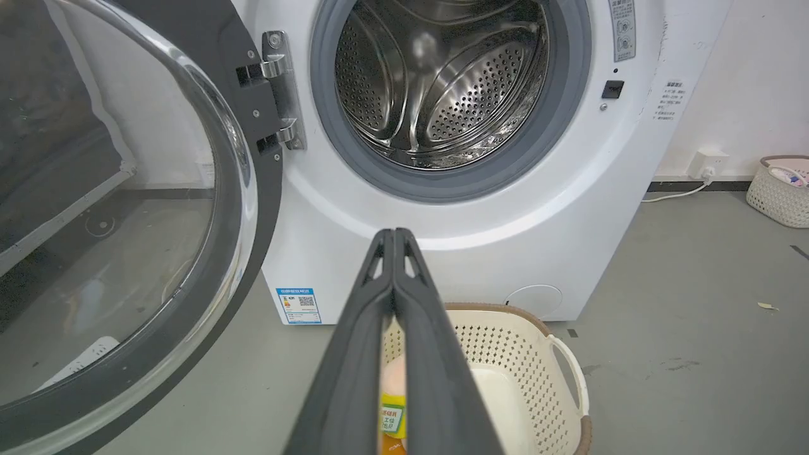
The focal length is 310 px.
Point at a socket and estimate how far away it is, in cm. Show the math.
Pixel: (709, 158)
Edges: (700, 179), (715, 150)
Size in pixels = √((715 - 700)² + (179 - 150)²) = 33 px
Real size ≈ 10.2 cm
Depth = focal length · real size / size in pixels = 310 · 10.2 / 33 = 95.8 cm
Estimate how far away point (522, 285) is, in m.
0.559
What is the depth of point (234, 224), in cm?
28.4
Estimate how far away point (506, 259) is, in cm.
51.9
